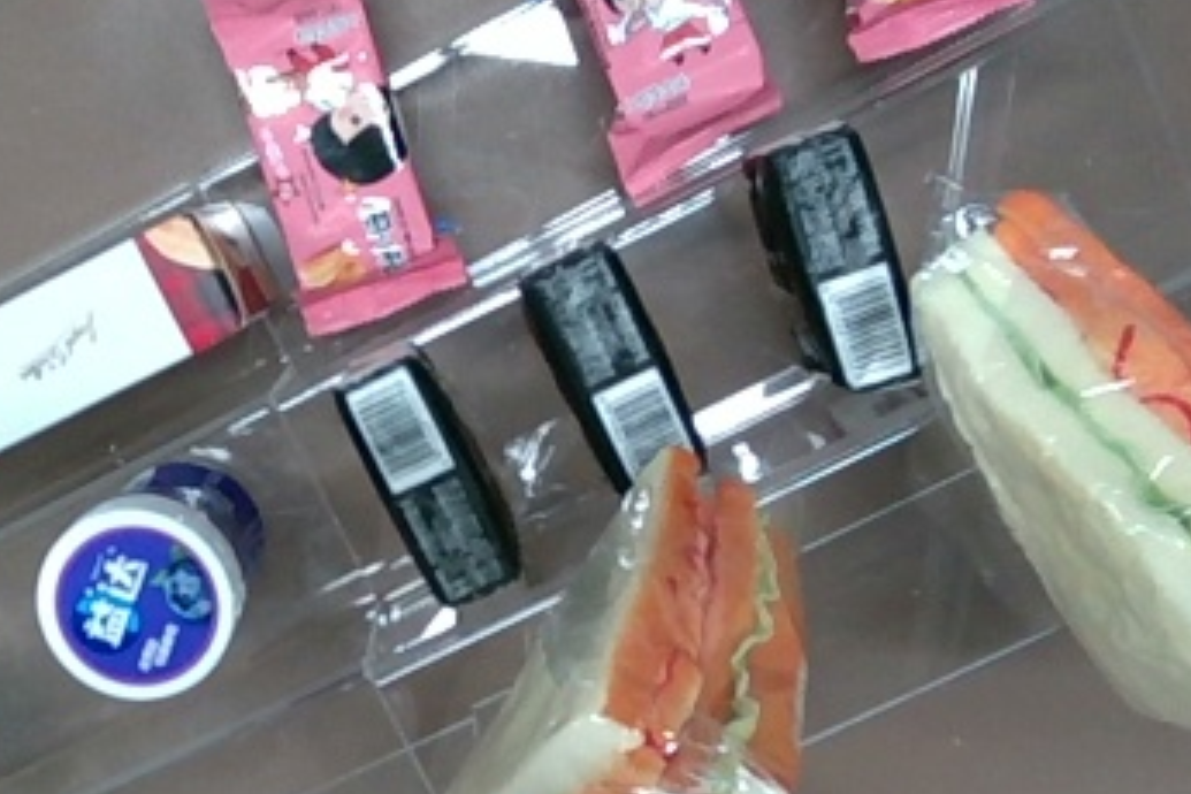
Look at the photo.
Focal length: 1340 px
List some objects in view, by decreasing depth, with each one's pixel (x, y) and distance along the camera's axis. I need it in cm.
1. small black packet: [447, 505], 38.4 cm
2. blue labeled white bottle: [143, 595], 37.7 cm
3. small black packet: [592, 329], 37.2 cm
4. small black packet: [816, 198], 36.2 cm

